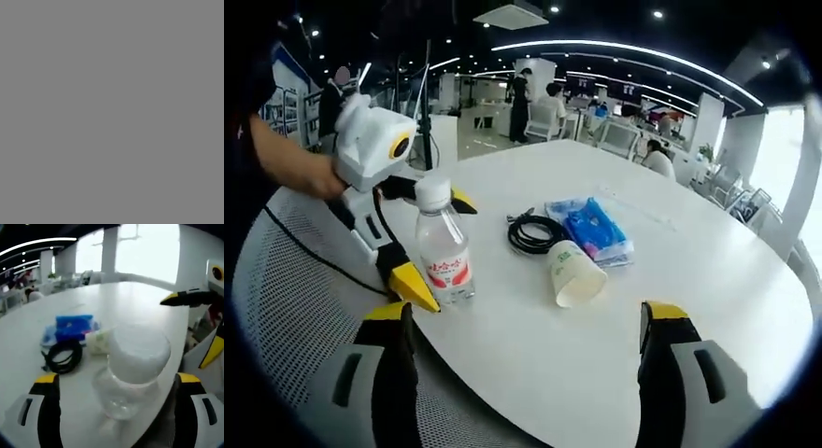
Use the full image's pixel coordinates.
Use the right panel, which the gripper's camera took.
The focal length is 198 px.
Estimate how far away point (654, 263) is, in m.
0.340
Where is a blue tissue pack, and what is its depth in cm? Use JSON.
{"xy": [590, 229], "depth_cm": 36.6}
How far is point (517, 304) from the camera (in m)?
0.257
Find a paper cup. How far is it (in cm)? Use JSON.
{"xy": [573, 273], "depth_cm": 23.5}
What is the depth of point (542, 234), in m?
0.385
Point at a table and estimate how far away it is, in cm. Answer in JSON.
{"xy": [617, 355], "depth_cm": 19.5}
